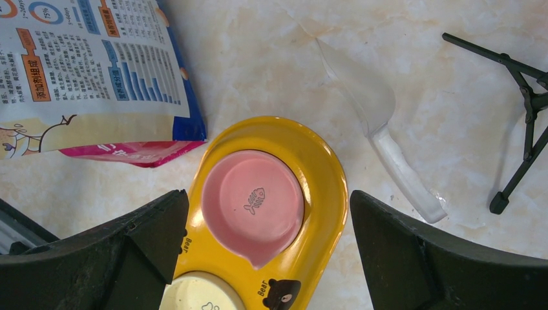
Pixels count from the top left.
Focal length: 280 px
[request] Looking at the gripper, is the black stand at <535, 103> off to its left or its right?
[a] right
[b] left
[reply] a
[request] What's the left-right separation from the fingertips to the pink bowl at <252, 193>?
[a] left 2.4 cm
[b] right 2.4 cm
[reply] a
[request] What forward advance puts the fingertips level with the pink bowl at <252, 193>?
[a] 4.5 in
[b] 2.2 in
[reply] a
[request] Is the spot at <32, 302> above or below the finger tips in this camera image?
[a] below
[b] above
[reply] a
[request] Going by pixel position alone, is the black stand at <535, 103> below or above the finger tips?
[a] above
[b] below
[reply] a
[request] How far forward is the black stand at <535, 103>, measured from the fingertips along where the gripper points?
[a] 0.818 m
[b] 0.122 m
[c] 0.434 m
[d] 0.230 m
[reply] b
